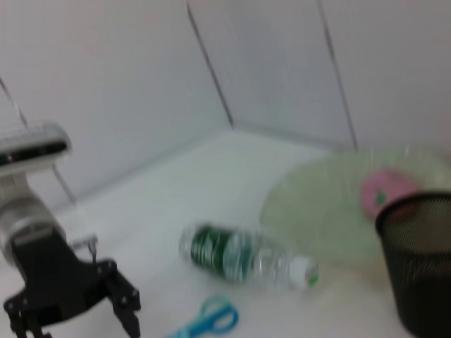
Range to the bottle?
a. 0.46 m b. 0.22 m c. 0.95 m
a. 0.46 m
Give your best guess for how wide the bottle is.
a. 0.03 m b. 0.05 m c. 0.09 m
b. 0.05 m
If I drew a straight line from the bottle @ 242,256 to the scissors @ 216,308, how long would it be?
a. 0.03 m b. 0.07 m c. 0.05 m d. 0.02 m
b. 0.07 m
